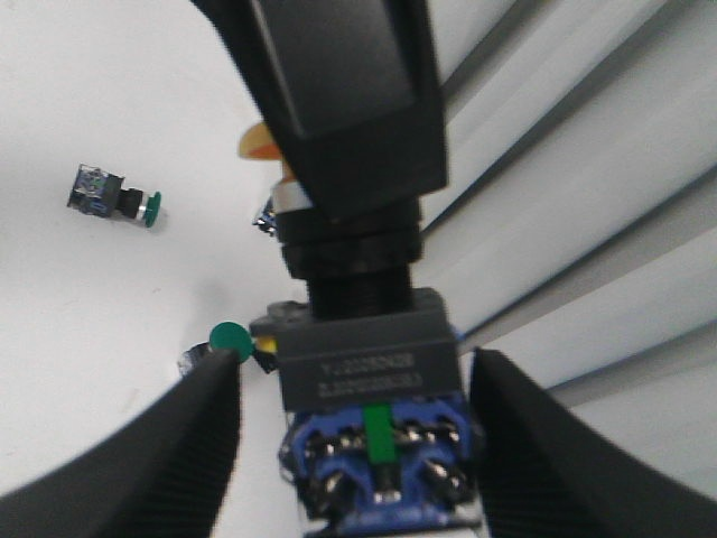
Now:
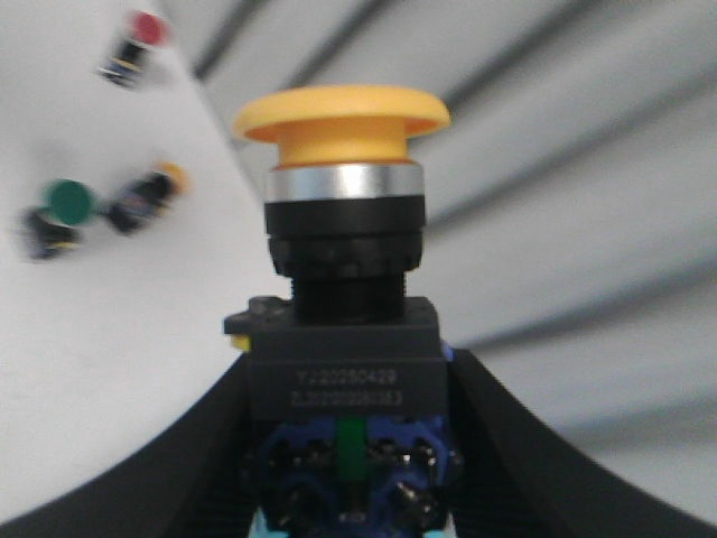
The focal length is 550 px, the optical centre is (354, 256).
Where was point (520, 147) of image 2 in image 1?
[666, 317]
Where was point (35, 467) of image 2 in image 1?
out of view
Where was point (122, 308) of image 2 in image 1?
[258, 443]
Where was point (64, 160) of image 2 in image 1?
[226, 301]
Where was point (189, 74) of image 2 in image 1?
hidden
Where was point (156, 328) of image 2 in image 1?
hidden
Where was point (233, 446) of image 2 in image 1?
on the gripper
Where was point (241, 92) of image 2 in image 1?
hidden
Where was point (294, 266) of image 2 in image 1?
moved
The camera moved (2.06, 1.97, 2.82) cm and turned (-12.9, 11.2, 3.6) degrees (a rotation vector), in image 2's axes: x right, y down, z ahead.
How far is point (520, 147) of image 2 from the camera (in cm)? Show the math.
Same point in image 1: (666, 317)
Lens distortion: small
Corrected for the turn = (666, 317) rotated by (12.9, -11.2, -3.6) degrees = (536, 177)
Parallax in y = 177 − 147 = 30 px
Pixels from centre = 177 − 256 = -79 px
Depth = (focal length × move down − pixels from centre × move ahead) ÷ parallax = (550 × 1.97 − (-79) × 2.82) ÷ 30 = (1083.5 − (-222.78)) ÷ 30 = 1306.28 ÷ 30 = 43.5 cm
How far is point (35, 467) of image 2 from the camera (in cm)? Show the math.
Same point in image 1: out of view, so can't triangulate
Estimated depth ≈ 39.8 cm
